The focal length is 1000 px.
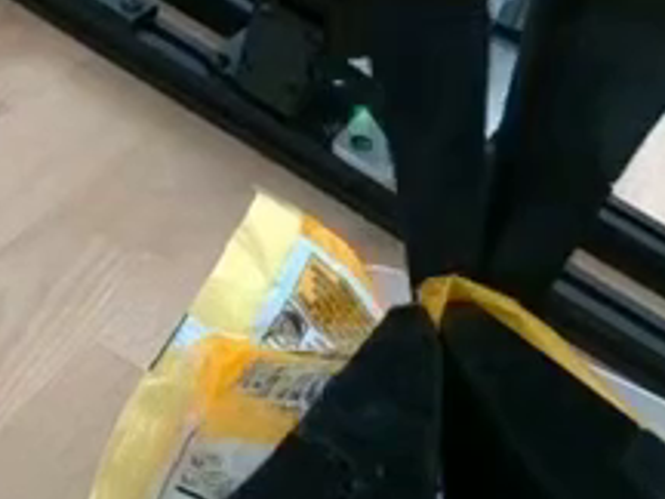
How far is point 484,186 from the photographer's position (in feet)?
0.391

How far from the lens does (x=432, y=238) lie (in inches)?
4.84

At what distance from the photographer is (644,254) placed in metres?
0.424

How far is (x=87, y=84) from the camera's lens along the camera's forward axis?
0.414 metres

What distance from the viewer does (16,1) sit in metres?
0.433

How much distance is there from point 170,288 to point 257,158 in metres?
0.081

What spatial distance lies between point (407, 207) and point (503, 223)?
0.46 inches

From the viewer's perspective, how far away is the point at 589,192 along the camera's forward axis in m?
0.118

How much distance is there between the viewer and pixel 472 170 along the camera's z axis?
0.118 meters

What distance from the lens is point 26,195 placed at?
0.366m

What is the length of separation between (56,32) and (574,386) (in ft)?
1.281

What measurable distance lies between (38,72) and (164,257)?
107 mm

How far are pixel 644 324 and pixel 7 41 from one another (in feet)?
0.942

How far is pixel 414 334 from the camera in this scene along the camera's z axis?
9.6 centimetres

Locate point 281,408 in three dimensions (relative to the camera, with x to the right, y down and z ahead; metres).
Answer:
(-0.010, 0.030, 0.191)

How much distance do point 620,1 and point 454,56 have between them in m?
0.019

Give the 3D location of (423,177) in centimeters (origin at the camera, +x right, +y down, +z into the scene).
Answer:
(1.1, -0.9, 11.9)

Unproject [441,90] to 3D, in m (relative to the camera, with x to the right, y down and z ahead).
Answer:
(0.012, -0.018, 0.113)
